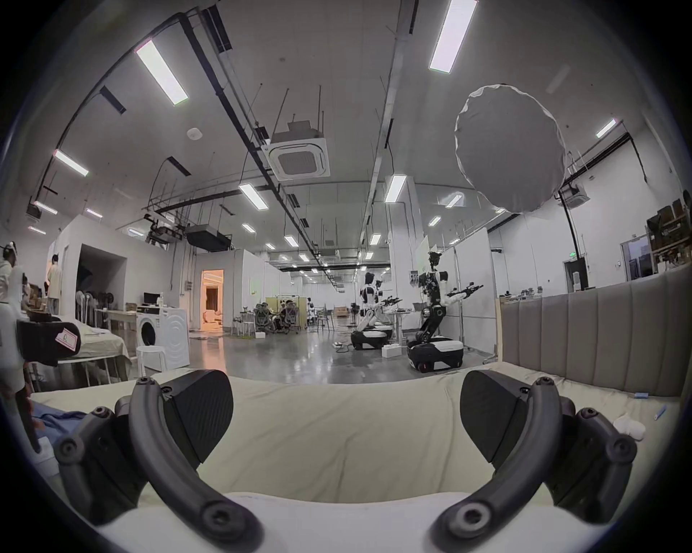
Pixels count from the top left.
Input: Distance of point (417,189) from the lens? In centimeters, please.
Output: Maybe 719.7 centimeters.
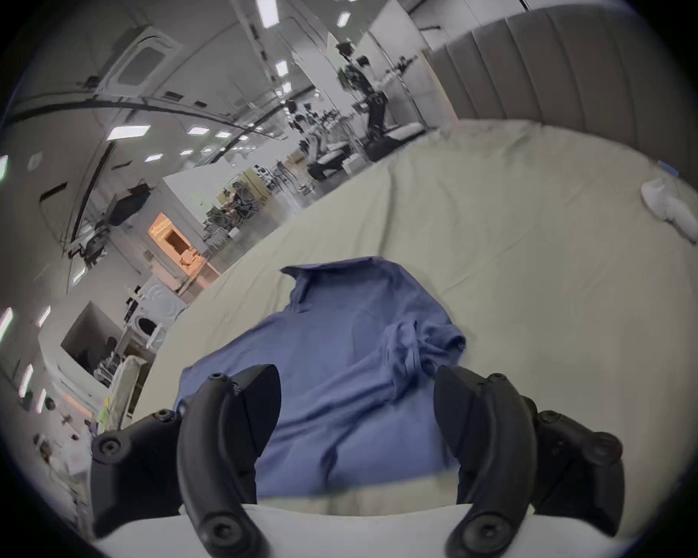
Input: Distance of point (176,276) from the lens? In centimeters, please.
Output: Maybe 626.3 centimeters.
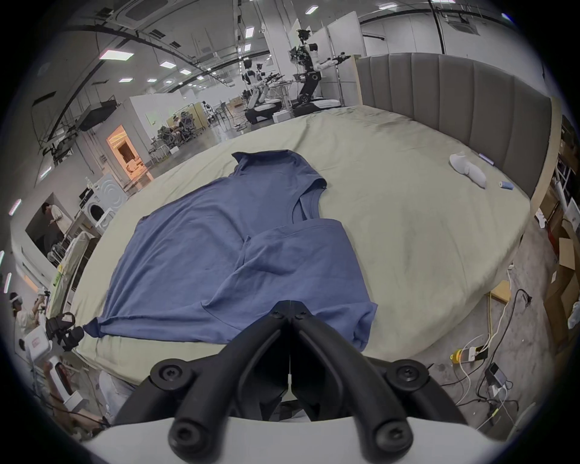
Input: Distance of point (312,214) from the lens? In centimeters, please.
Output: Maybe 29.6 centimeters.
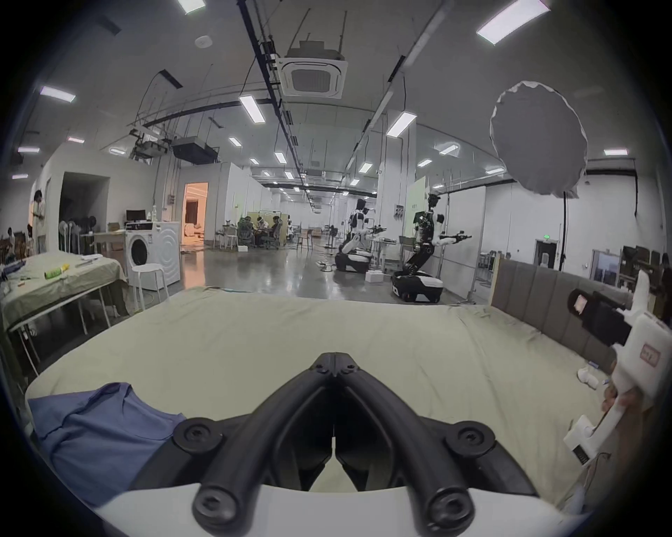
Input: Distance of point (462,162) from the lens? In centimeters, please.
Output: Maybe 679.5 centimeters.
